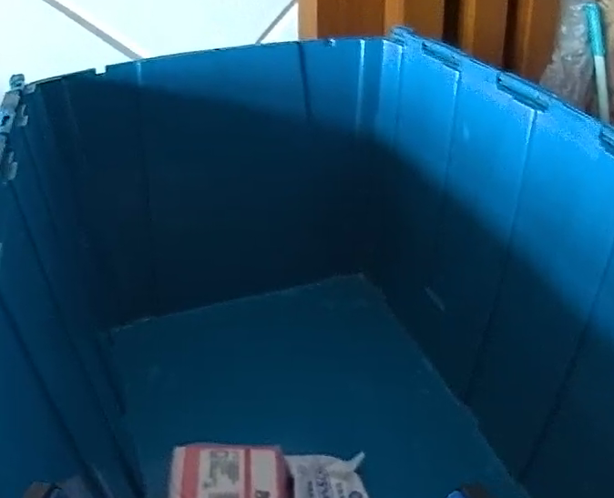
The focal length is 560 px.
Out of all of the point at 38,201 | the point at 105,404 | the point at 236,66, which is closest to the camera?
the point at 38,201

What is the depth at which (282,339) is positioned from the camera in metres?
0.605

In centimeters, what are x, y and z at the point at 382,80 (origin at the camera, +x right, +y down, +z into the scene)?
(8.4, -18.6, 59.7)

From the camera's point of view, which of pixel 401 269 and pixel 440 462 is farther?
pixel 401 269

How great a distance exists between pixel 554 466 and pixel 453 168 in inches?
10.93

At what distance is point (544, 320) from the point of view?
414mm

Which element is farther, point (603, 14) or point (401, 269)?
point (603, 14)

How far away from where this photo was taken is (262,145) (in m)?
0.587

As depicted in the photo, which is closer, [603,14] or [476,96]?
[476,96]

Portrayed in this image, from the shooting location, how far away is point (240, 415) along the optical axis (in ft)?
1.679

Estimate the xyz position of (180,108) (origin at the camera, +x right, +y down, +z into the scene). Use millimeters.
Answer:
(-122, -142, 538)

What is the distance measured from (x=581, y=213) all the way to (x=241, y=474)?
0.318m

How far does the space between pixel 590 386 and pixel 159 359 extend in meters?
0.421

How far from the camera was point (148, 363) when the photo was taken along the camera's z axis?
22.33 inches

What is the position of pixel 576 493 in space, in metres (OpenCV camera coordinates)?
(0.218, 0.184, 0.378)

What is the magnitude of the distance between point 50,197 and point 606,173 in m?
0.405

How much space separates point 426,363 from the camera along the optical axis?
0.576 m

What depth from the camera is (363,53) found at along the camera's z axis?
58.0 centimetres

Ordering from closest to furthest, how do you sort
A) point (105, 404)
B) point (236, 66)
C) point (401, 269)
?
point (105, 404)
point (236, 66)
point (401, 269)

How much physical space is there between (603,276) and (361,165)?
1.111 ft

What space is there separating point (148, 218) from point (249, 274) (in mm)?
138

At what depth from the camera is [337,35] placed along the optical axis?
797mm

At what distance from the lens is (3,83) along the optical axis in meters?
0.692
